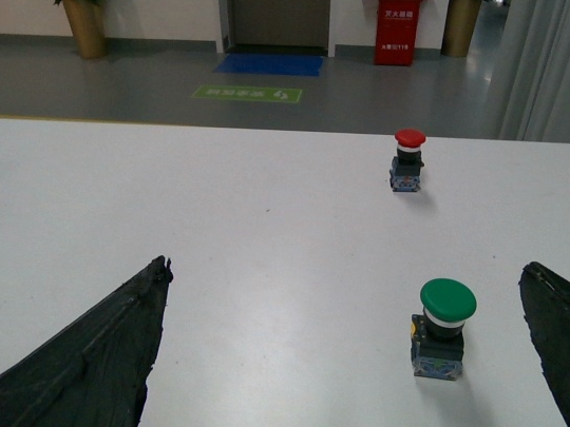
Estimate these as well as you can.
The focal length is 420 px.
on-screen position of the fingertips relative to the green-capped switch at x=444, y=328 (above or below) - Above.
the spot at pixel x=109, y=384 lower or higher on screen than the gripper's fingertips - Lower.
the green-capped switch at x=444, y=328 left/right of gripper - Right.
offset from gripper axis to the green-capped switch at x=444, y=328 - Right: 88 mm, down: 159 mm.
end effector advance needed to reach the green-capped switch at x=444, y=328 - 119 mm.
